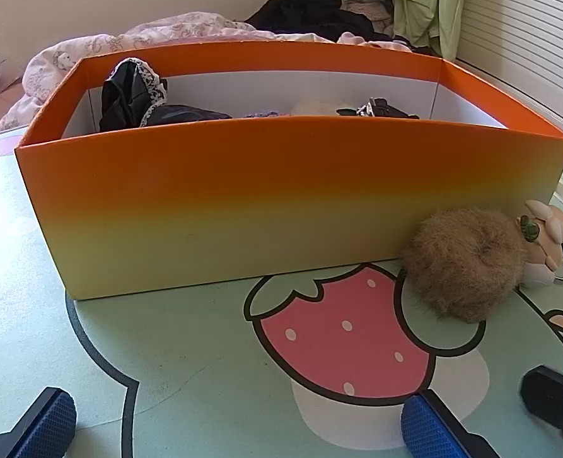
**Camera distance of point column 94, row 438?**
I'd say 9.6cm.

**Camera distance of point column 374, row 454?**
I'd say 10.2cm.

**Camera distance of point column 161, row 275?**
I'd say 14.1cm.

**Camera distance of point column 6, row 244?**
I'd say 16.1cm.

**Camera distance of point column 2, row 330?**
I'd say 12.2cm.

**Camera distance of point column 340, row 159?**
I'd say 12.5cm.

